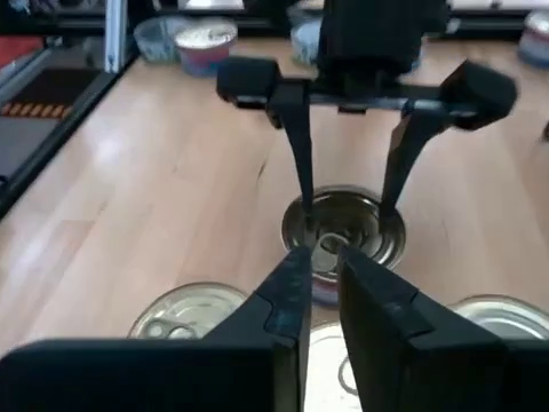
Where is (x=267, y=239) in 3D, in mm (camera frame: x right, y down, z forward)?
(-6, 28, 313)

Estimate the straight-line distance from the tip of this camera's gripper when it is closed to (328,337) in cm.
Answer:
16.2

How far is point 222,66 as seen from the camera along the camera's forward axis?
0.822 feet

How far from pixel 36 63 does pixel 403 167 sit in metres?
0.58

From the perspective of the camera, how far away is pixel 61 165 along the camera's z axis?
15.88 inches

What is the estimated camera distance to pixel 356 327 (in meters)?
0.09

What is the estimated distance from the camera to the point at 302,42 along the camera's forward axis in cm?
49.4

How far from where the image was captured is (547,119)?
39.0cm

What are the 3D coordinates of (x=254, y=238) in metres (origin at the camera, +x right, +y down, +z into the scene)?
(-0.017, 0.027, 0.315)

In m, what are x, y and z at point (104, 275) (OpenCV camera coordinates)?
(-0.137, 0.056, 0.302)

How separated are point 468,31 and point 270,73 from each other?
0.42 metres

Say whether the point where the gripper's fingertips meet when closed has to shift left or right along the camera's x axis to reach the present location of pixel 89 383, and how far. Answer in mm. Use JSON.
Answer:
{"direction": "left", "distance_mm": 31}

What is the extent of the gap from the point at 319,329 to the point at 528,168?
0.26 meters

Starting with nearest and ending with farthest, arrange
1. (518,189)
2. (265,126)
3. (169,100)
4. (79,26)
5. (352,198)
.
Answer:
(352,198) < (518,189) < (265,126) < (169,100) < (79,26)

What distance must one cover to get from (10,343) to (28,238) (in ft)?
0.34

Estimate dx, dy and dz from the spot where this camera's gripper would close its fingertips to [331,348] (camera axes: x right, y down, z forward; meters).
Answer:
(0.025, 0.076, 0.138)

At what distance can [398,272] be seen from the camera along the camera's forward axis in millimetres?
282

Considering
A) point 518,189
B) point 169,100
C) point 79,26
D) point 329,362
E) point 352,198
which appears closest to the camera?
point 329,362

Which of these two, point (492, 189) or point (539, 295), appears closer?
point (539, 295)

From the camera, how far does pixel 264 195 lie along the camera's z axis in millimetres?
349

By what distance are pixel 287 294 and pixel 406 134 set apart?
0.21 metres

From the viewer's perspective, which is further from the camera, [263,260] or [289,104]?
[263,260]

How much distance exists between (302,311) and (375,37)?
0.19 m

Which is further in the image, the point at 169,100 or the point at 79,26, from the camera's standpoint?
the point at 79,26

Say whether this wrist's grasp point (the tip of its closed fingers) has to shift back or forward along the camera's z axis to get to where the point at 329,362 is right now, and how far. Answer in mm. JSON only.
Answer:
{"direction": "forward", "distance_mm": 132}

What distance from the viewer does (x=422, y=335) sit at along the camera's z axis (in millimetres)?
58

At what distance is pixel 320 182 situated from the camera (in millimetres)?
353
